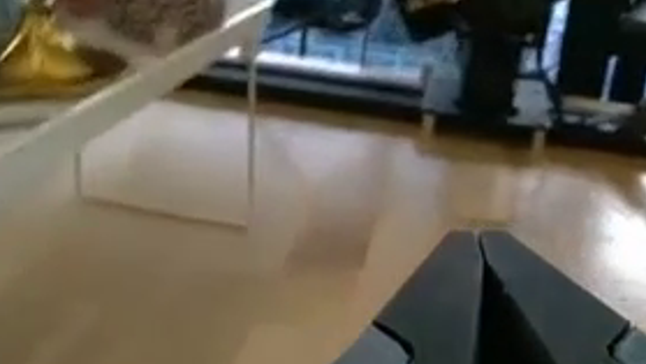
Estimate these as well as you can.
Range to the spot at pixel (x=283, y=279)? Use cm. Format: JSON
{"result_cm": 46.2}
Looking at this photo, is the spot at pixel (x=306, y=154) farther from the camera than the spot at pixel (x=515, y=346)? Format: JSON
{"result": true}
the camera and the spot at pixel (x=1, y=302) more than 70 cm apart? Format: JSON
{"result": false}
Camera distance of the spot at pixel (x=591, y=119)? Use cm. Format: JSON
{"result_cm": 71.3}
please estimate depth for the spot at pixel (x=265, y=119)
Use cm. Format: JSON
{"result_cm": 71.2}
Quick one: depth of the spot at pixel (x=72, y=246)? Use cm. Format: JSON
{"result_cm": 48.0}
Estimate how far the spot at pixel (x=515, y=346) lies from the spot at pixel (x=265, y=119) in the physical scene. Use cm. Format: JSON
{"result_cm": 64.2}
